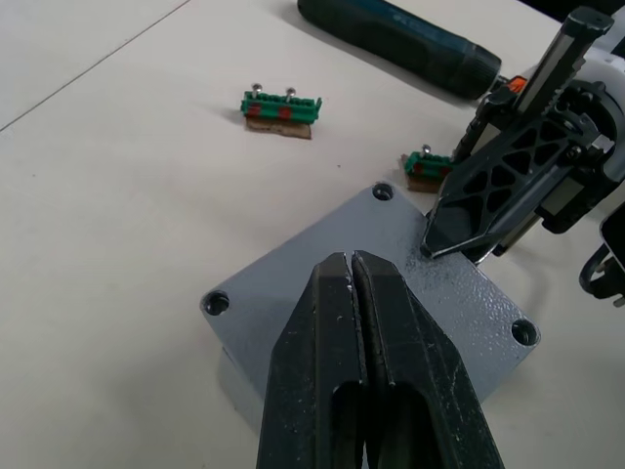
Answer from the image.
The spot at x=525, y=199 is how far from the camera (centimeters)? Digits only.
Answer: 13.4
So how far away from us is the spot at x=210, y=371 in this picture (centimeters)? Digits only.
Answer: 15.1
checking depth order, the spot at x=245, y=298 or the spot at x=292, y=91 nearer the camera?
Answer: spot at x=245, y=298
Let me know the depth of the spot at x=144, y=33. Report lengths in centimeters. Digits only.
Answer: 26.1
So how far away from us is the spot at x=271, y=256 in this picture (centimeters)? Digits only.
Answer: 12.6
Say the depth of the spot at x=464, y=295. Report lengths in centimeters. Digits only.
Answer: 12.1
